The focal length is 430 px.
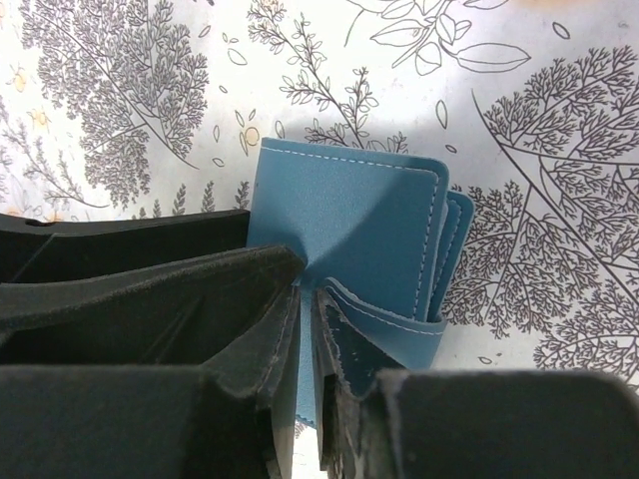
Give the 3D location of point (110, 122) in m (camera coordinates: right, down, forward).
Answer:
(-0.108, -0.060, 0.219)

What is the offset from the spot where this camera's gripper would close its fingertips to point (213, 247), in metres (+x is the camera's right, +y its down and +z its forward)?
(-0.037, -0.017, 0.021)

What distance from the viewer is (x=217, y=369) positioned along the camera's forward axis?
3.05 inches

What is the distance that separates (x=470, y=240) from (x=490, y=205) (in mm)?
13

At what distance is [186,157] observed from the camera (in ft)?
0.644

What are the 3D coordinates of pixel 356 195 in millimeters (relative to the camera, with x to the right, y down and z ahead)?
(12, -14, 135)

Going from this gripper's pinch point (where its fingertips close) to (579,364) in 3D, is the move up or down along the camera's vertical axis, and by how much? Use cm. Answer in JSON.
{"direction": "down", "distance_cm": 1.8}

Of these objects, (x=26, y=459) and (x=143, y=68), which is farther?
(x=143, y=68)

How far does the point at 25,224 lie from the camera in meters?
0.147

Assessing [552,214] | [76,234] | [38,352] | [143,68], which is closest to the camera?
[38,352]

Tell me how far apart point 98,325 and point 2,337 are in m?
0.021

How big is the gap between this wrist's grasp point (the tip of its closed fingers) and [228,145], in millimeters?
77

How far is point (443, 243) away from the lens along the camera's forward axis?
0.130m

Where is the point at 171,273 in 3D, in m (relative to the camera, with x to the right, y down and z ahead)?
(-0.043, 0.010, 0.123)

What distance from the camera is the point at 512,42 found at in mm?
125

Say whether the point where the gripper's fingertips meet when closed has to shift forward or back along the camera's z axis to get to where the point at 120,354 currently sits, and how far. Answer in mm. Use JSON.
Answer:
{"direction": "back", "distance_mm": 29}

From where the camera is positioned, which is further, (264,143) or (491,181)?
(264,143)

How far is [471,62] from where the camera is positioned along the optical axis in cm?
13.1

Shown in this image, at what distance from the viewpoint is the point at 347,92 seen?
153 millimetres

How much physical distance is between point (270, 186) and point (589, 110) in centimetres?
10.0

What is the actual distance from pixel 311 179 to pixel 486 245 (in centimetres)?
6.0

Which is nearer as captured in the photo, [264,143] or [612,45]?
[612,45]

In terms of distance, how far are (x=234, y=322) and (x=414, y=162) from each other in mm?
75

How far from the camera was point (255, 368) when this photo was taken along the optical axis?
79mm

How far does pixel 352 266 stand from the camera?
14.0cm

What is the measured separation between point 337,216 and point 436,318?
0.045m

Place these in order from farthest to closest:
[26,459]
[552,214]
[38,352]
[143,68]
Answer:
[143,68] → [552,214] → [38,352] → [26,459]
